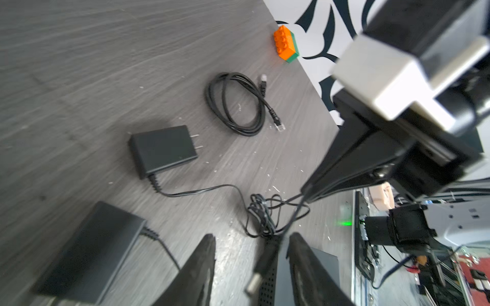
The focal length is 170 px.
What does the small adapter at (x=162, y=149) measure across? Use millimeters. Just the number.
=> 35
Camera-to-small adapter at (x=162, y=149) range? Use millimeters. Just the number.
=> 154
